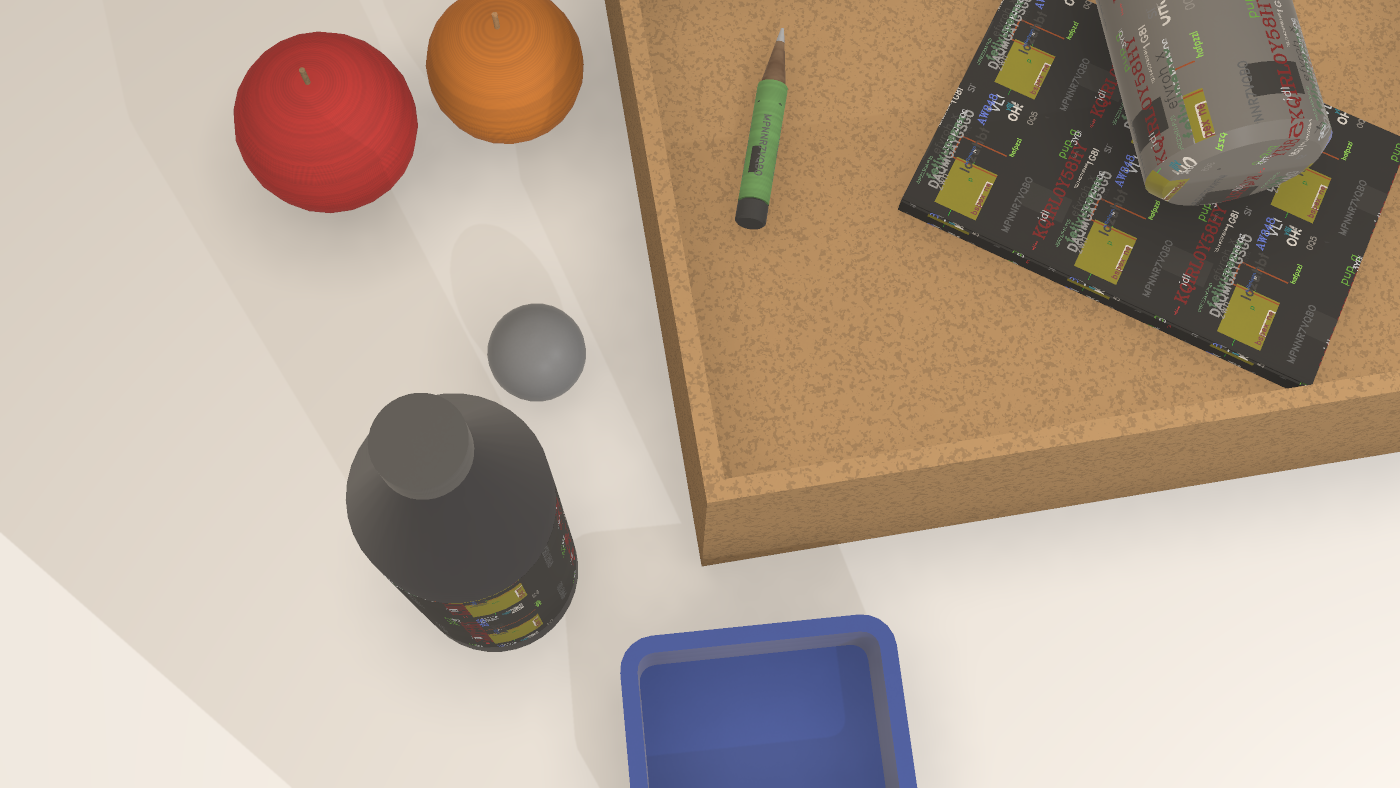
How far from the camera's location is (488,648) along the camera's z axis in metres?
0.63

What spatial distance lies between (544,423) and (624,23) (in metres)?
0.18

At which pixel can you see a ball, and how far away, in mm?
(536, 352), 633 mm

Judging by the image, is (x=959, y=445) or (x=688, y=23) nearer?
(x=959, y=445)

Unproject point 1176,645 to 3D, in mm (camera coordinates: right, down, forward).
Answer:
(204, 108, 642)

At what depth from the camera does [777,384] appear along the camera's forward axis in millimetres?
671

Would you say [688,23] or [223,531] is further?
[688,23]

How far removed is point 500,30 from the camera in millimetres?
651

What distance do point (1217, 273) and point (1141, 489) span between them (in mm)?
109

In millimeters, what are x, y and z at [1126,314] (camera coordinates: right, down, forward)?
(194, -36, 683)

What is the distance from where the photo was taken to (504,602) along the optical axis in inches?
21.13

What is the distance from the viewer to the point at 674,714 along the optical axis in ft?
2.06

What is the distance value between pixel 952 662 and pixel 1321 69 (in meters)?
0.34

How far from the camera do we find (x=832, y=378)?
0.67m

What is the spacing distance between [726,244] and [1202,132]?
21.2 centimetres

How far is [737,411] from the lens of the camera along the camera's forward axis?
66.7 centimetres

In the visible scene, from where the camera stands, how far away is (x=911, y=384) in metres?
0.67

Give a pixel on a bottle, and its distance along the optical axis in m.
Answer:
(464,518), 0.474 m

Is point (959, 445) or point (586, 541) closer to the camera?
point (959, 445)
